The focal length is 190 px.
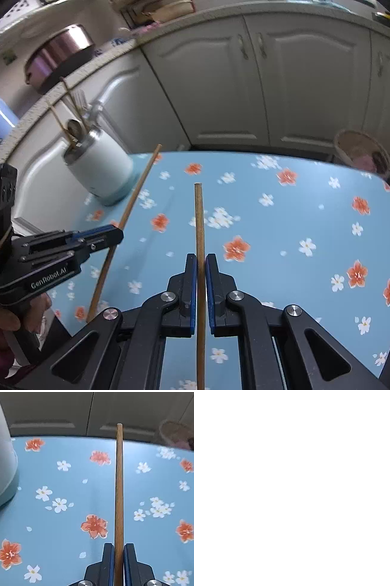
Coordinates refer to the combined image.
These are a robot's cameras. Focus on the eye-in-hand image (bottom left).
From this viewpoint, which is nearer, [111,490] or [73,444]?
[111,490]

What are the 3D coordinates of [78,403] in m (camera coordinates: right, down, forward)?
(-0.093, -0.386, 0.773)

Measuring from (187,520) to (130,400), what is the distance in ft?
2.309

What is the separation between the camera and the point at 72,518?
0.205 metres

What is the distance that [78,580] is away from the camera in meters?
0.168

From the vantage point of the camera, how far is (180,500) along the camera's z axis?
0.243 meters

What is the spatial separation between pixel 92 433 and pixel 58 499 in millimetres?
780

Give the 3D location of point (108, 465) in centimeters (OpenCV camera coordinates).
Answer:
(1.5, -3.3, 25.6)

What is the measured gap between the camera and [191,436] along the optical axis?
33.11 inches

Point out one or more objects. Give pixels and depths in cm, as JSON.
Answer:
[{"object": "brown wooden chopstick", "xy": [118, 496], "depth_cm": 14.0}, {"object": "table", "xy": [59, 537], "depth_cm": 19.0}]

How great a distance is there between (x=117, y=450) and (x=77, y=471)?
0.296 feet

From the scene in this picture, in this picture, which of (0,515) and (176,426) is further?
(176,426)

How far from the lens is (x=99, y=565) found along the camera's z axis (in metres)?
0.096

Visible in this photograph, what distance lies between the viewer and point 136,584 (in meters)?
0.076

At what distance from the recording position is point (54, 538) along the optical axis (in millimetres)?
189

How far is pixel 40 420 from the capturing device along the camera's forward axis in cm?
83.4

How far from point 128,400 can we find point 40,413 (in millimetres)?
408

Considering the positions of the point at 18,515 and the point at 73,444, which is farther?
the point at 73,444
